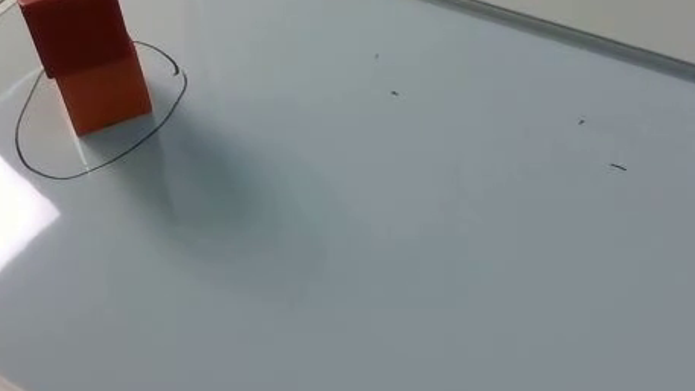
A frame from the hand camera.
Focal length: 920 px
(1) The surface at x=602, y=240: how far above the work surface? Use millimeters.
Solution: 0 mm
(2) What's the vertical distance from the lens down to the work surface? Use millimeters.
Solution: 370 mm
